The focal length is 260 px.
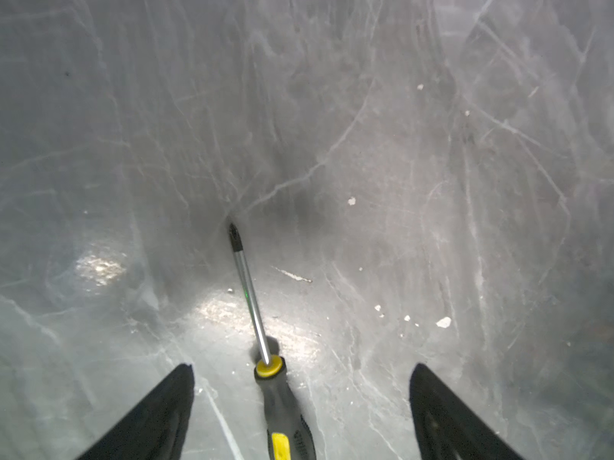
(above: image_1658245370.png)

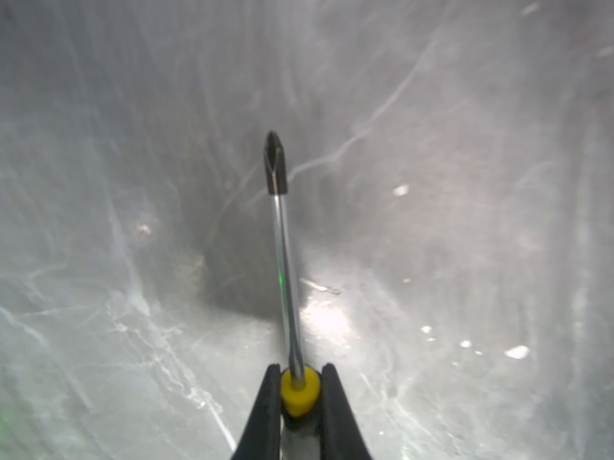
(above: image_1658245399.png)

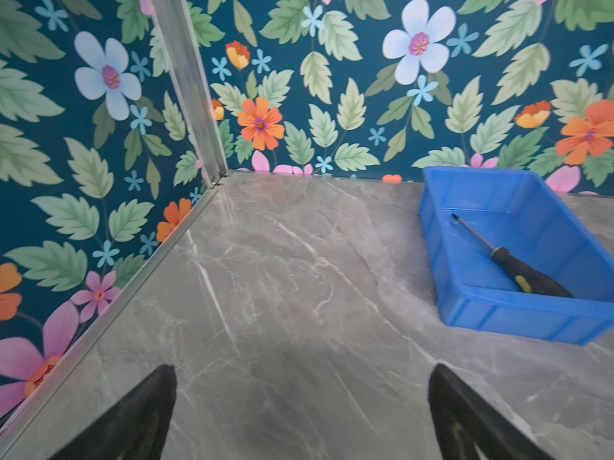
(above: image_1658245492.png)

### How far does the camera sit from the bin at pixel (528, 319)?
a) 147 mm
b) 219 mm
b

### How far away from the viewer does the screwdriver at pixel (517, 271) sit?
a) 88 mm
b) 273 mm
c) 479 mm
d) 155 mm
b

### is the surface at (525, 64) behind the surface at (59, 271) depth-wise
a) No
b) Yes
b

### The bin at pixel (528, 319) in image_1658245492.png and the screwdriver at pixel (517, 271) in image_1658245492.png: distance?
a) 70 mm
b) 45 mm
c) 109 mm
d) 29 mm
a

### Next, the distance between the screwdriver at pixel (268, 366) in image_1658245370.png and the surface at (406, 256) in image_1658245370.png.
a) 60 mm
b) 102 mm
b

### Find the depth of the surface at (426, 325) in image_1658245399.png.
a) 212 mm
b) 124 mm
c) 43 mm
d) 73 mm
b

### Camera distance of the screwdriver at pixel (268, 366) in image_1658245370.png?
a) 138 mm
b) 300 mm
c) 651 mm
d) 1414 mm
a

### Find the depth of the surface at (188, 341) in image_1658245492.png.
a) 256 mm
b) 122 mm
a

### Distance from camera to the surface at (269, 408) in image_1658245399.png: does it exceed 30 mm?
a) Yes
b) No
a

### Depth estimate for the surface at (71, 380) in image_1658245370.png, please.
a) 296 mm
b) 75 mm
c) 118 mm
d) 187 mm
c

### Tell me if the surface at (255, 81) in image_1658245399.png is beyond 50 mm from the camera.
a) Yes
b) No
a

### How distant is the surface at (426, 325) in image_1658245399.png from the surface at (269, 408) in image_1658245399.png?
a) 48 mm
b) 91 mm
b

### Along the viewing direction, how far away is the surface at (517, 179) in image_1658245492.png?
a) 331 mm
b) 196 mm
a

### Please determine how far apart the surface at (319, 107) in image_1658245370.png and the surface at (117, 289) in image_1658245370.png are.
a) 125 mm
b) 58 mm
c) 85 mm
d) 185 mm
a

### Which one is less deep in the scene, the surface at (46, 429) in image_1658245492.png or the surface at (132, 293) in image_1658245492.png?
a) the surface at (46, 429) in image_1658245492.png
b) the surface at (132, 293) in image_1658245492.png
a

